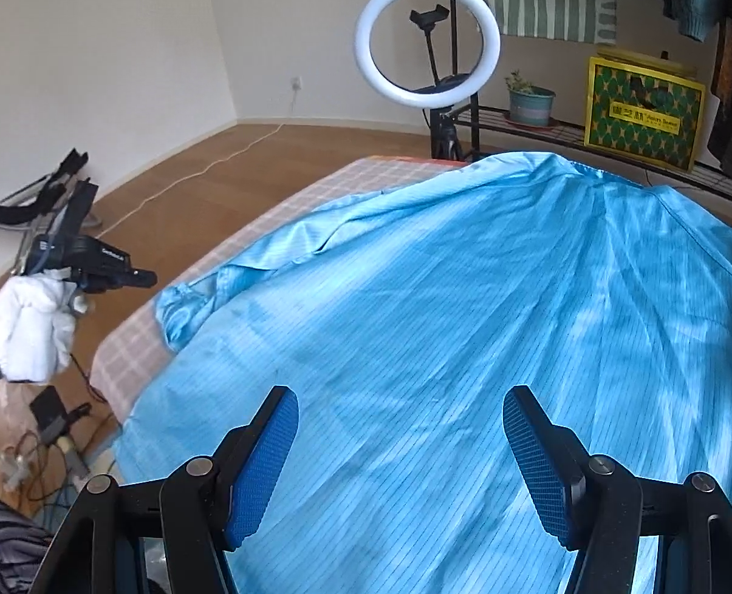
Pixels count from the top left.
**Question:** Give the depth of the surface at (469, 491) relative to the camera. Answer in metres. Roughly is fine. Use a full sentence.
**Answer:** The depth of the surface at (469, 491) is 0.21 metres.

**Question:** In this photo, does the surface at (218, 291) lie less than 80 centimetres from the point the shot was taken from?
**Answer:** Yes

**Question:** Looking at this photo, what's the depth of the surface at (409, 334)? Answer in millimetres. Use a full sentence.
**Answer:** From the lens, the surface at (409, 334) is about 333 millimetres away.

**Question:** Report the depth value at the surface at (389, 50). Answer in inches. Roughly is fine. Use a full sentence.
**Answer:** The range from the camera to the surface at (389, 50) is 62 inches.

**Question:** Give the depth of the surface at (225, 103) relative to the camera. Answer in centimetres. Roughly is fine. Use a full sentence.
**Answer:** The distance from the camera to the surface at (225, 103) is 252 centimetres.

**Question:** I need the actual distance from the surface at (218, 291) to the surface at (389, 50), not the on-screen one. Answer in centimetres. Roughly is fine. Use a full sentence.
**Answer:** Measured point to point, the surface at (218, 291) and the surface at (389, 50) are 172 centimetres apart.

